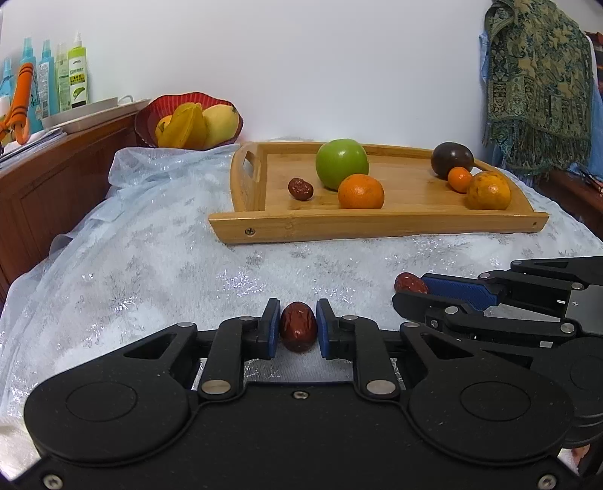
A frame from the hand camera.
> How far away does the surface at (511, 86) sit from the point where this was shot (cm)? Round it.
54
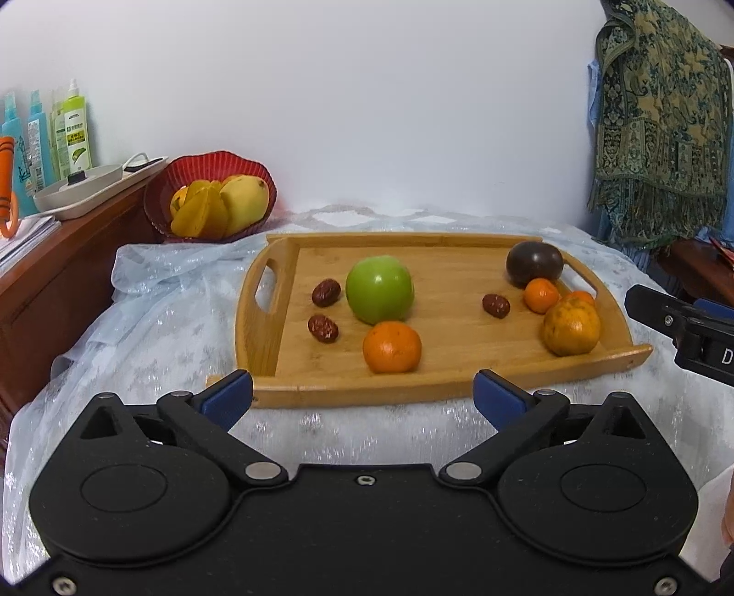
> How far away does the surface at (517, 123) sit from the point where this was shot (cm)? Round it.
61
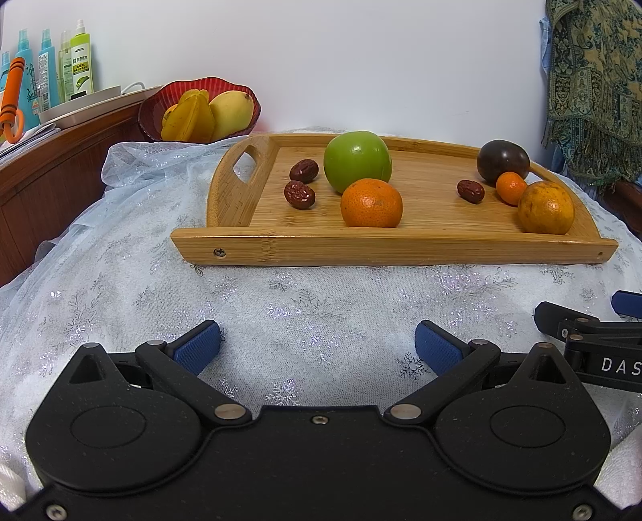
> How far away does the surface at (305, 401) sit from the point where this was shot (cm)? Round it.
12
